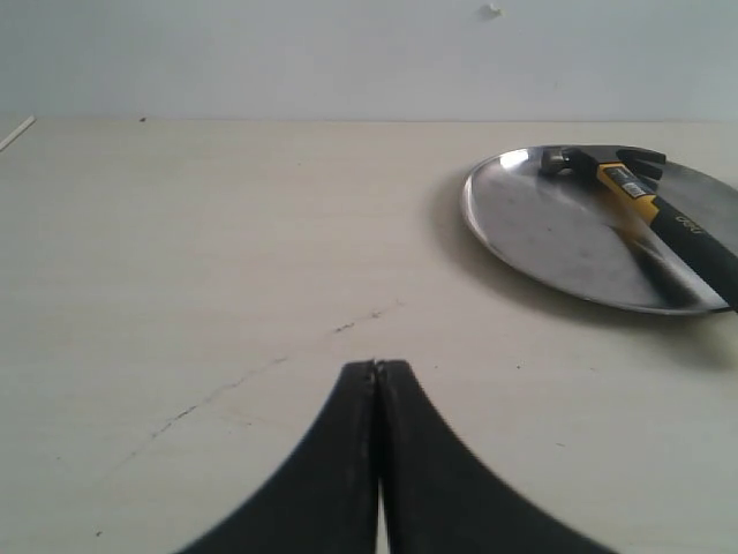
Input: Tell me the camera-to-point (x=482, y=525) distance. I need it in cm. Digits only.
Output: 6.2
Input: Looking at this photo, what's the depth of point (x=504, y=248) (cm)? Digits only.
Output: 45.4
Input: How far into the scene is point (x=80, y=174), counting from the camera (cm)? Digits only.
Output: 54.5
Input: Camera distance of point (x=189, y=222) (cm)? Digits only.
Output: 48.4
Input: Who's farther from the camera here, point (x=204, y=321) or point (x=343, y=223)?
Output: point (x=343, y=223)
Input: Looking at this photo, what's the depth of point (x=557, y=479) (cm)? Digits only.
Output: 29.4
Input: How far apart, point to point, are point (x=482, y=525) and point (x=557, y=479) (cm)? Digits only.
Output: 26.2
